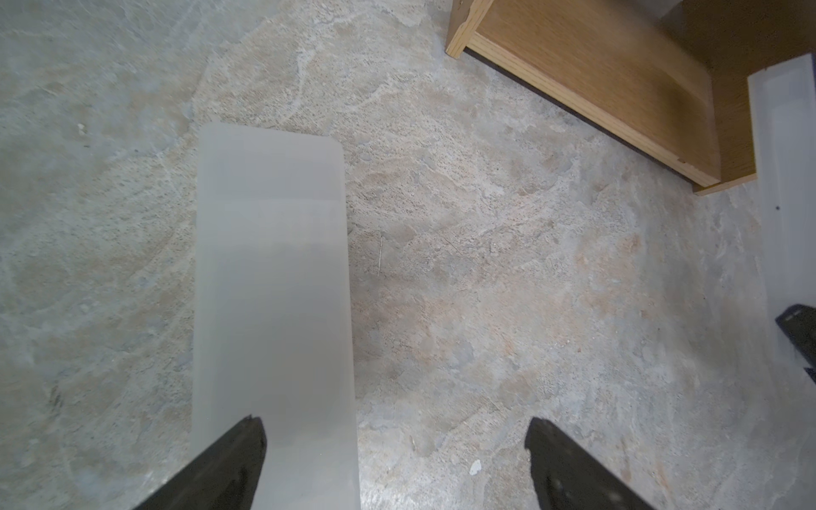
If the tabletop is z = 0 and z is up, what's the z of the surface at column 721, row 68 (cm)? 3.3 cm.
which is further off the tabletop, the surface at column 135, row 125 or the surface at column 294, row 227 The surface at column 294, row 227.
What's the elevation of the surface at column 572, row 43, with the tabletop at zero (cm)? 2.4 cm.
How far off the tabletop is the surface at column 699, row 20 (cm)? 1.7 cm.
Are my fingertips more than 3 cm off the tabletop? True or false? True.
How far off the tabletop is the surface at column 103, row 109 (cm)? 0.0 cm.
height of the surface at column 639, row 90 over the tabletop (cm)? 2.5 cm.
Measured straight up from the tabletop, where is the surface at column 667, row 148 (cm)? 2.2 cm.
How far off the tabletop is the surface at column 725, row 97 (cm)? 3.3 cm.
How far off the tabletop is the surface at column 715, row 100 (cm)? 2.6 cm.
